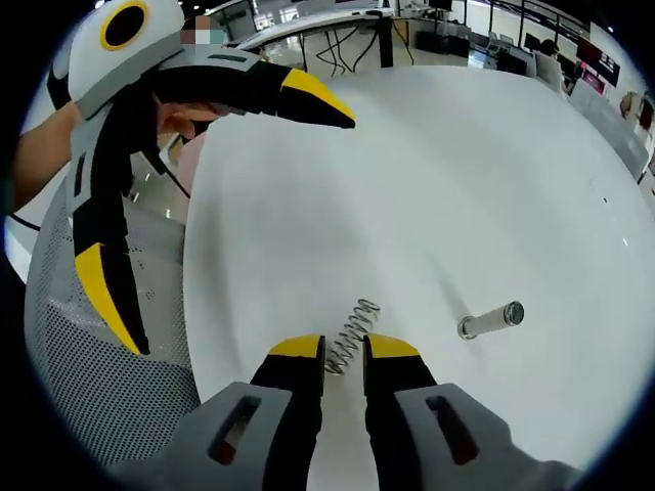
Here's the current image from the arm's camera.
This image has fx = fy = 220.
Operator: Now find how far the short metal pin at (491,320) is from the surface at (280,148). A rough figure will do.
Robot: approx. 10 inches
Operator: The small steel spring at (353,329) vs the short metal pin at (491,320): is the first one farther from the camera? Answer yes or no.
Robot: yes
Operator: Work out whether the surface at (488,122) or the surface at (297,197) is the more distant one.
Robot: the surface at (488,122)
